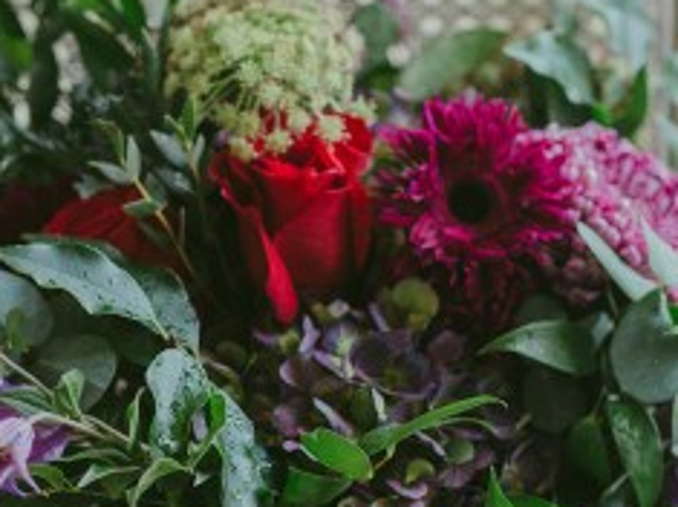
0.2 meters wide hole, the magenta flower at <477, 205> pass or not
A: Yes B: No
A
